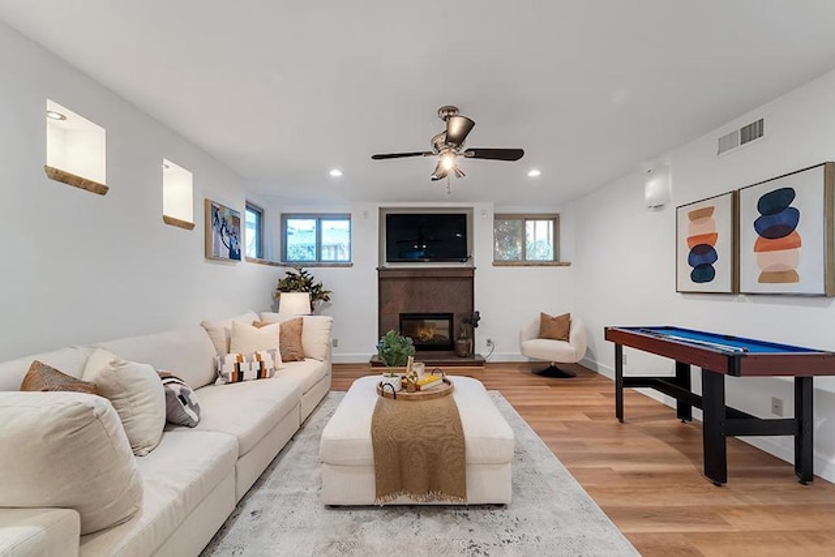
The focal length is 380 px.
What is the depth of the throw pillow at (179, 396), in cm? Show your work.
Edge pixels: (173, 374), (183, 426)
Real size ≈ 28.2 cm
Size in the image = √((183 − 173)² + (426 − 374)²) = 53 px
Depth = focal length × real size / size in the image = 380 × 28.2 / 53 = 202.2 cm
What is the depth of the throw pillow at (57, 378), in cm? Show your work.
Edge pixels: (20, 385), (97, 388)
Real size ≈ 31.5 cm
Size in the image = √((97 − 20)² + (388 − 385)²) = 77 px
Depth = focal length × real size / size in the image = 380 × 31.5 / 77 = 155.5 cm
